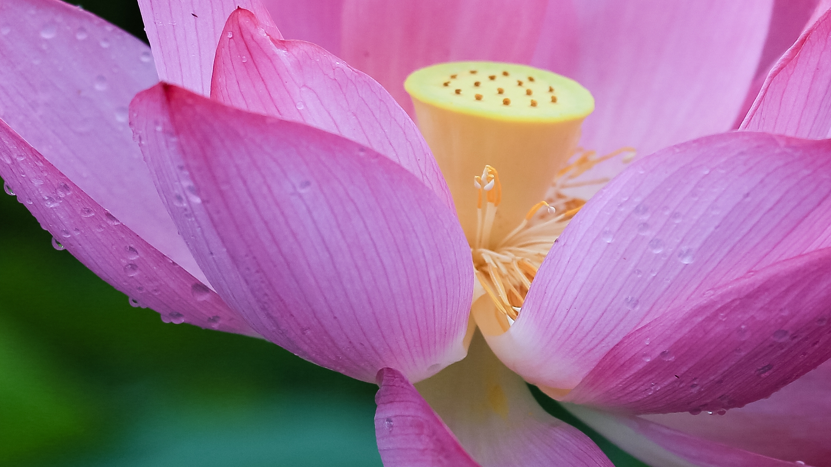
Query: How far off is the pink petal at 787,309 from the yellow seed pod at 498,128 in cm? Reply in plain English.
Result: Approximately 8.9 centimeters.
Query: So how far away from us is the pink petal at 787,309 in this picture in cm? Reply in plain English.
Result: 34.9 centimeters.
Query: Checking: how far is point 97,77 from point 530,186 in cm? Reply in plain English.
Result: About 9.9 centimeters apart.
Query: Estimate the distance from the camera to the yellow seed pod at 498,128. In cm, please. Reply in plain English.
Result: Maybe 41.2 centimeters.
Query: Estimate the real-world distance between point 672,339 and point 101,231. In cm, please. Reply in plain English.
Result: They're about 11.0 centimeters apart.
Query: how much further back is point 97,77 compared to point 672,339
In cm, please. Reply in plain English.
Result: Roughly 6.1 centimeters.
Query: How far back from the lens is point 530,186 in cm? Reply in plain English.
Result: Estimated at 43.3 centimeters.
